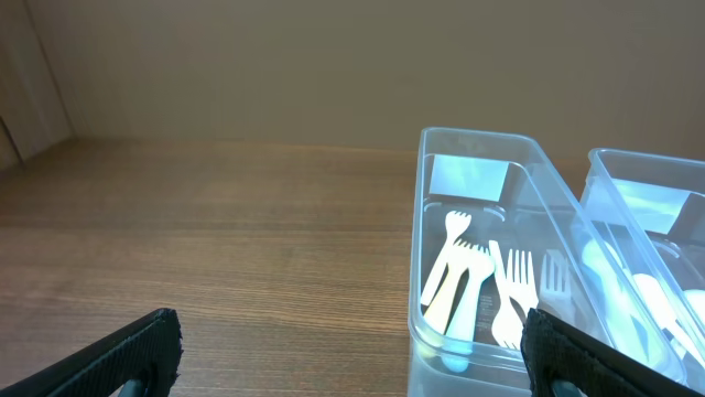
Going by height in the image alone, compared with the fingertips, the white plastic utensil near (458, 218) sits higher.
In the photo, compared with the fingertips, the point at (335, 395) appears lower.
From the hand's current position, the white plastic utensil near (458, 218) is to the right.
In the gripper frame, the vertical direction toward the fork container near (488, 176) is down.
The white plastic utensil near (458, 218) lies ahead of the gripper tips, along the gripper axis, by 0.314m.
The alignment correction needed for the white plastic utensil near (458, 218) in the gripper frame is 0.129m right and 0.143m down.
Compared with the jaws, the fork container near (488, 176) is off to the right.
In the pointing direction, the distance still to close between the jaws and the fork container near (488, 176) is 0.343m.
